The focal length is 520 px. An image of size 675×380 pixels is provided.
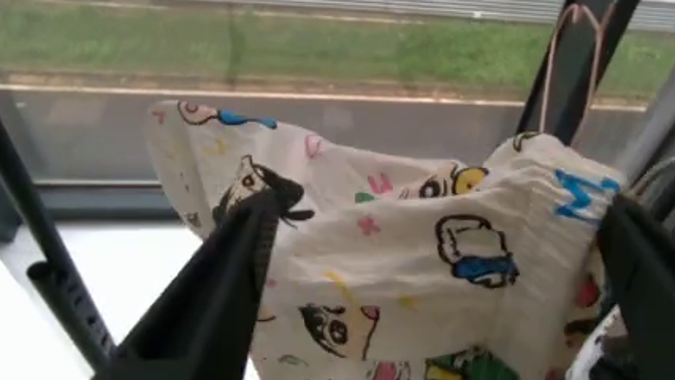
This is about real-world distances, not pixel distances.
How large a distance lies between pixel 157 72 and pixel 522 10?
36.39 inches

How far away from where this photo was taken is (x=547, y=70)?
4.596ft

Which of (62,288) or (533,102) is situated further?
(533,102)

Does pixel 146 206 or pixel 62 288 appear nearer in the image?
pixel 62 288

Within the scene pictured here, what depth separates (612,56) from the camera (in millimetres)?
1218

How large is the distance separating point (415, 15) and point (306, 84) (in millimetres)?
334

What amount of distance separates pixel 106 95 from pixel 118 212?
35.5cm

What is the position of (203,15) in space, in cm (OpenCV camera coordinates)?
(-30.6, -40.4, 124.5)

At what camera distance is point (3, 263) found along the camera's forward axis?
1.47 metres

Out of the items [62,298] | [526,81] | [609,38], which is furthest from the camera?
[526,81]

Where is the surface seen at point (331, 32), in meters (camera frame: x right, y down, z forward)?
(-0.011, -0.386, 1.289)

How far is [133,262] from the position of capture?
1.49 metres

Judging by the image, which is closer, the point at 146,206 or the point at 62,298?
the point at 62,298

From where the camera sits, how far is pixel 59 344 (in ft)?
4.28

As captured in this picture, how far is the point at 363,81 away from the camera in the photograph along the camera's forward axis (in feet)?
4.57

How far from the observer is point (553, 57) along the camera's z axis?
135.6 cm

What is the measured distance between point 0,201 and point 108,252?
29.2cm

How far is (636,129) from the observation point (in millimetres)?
1515

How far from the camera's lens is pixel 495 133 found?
154.1 centimetres

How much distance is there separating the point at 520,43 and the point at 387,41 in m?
0.36

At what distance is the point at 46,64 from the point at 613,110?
5.003 ft

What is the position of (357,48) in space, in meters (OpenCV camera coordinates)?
(0.053, -0.357, 1.320)

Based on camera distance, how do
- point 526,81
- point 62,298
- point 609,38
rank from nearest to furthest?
point 62,298
point 609,38
point 526,81
